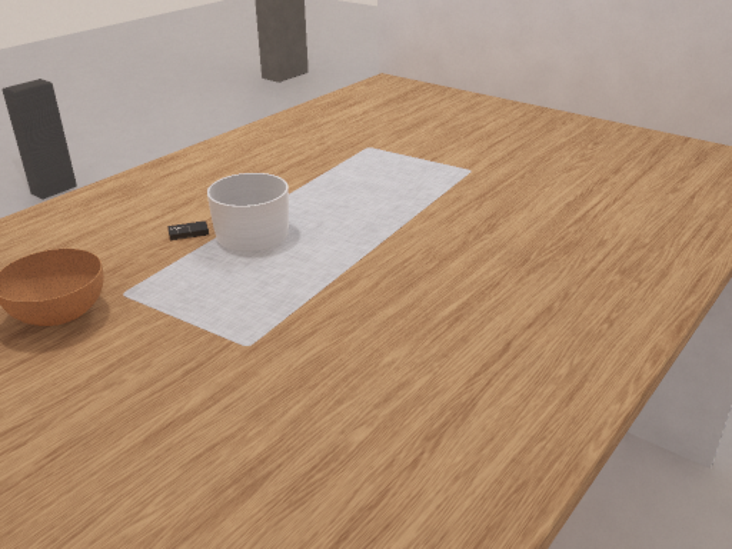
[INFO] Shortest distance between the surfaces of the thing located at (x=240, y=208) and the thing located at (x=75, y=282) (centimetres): 17.8
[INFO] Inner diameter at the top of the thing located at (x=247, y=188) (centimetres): 11.0
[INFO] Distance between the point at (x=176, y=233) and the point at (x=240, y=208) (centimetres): 13.1
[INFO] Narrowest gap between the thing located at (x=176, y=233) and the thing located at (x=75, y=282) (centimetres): 15.2
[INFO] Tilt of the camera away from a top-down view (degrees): 59
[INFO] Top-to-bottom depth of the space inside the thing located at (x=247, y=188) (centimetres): 7.1
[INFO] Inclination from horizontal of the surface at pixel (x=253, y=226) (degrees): 87
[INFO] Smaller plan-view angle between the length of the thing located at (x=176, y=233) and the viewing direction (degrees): 73
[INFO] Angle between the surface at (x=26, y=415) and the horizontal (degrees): 0
